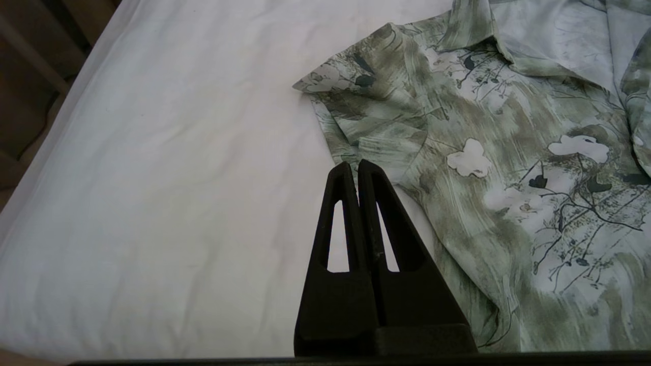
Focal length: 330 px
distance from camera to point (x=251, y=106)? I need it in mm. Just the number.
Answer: 367
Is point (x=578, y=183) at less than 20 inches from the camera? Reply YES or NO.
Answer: YES
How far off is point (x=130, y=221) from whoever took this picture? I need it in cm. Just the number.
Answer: 29.5
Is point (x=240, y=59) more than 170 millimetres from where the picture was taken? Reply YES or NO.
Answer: YES
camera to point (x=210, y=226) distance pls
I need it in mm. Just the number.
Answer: 293
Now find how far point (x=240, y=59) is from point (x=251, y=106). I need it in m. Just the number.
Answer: 0.086
